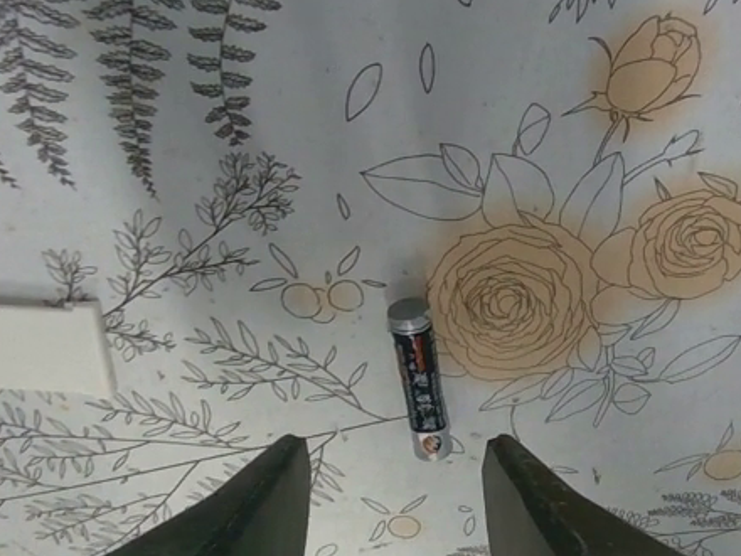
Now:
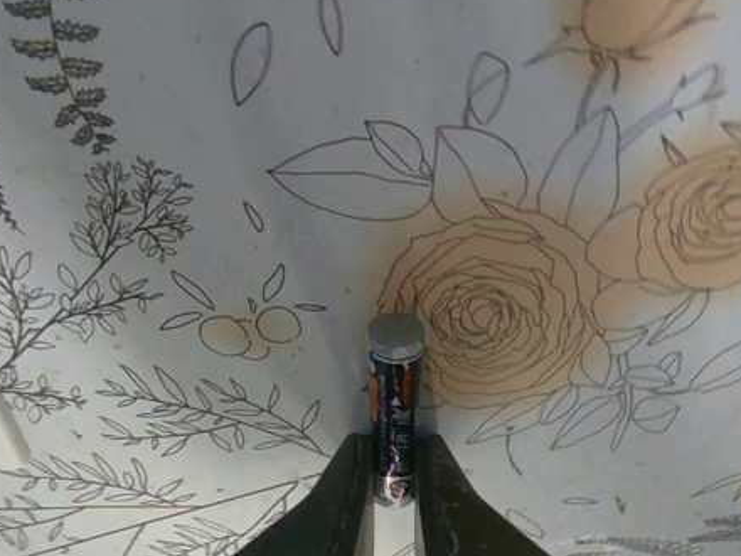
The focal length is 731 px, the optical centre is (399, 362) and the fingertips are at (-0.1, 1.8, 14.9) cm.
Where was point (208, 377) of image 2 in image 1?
[280, 334]
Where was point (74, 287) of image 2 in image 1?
[189, 248]
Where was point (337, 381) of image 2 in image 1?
[385, 347]
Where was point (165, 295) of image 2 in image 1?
[261, 262]
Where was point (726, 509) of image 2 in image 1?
[680, 487]
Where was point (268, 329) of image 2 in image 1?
[337, 298]
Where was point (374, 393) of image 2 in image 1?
[398, 359]
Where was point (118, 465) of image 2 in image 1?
[189, 405]
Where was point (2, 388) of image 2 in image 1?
[108, 328]
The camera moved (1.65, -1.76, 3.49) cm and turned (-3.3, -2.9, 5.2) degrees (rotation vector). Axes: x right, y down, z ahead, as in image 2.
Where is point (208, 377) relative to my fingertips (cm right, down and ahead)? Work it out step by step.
In image 1: (280, 334)
Lens distortion: small
Corrected for the turn = (280, 334) rotated by (3.3, 2.9, -5.2) degrees = (313, 301)
Shift in x = 313 - 208 = 105 px
Pixels from centre = 313 - 399 = -86 px
Depth = (focal length * move right - pixels from centre * move ahead) / shift = (731 * 1.65 - (-86) * 3.49) / 105 = (1206.15 - (-300.14)) / 105 = 1506.29 / 105 = 14.3 cm
Right of the camera = (x - centre x) * depth / focal length = (208 - 399) * 14.3 / 731 = -3.7 cm
Down from the camera = (y - centre y) * depth / focal length = (377 - 362) * 14.3 / 731 = 0.3 cm
From the fingertips = (right, down, depth) - fingertips = (-3.7, 0.3, 14.3) - (-0.1, 1.8, 14.9) = (-3.6, -1.5, -0.6) cm
Is that point where the fingertips would close? maybe
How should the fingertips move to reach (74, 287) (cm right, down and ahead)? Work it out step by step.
In image 1: (189, 248)
Lens distortion: small
Corrected for the turn = (189, 248) rotated by (3.3, 2.9, -5.2) degrees = (215, 224)
Shift in x = 215 - 74 = 141 px
Pixels from centre = 215 - 399 = -184 px
Depth = (focal length * move right - pixels from centre * move ahead) / shift = (731 * 1.65 - (-184) * 3.49) / 141 = (1206.15 - (-642.16)) / 141 = 1848.31 / 141 = 13.1 cm
Right of the camera = (x - centre x) * depth / focal length = (74 - 399) * 13.1 / 731 = -5.8 cm
Down from the camera = (y - centre y) * depth / focal length = (287 - 362) * 13.1 / 731 = -1.3 cm
From the fingertips = (right, down, depth) - fingertips = (-5.8, -1.3, 13.1) - (-0.1, 1.8, 14.9) = (-5.7, -3.1, -1.8) cm
Is that point where the fingertips would close? no
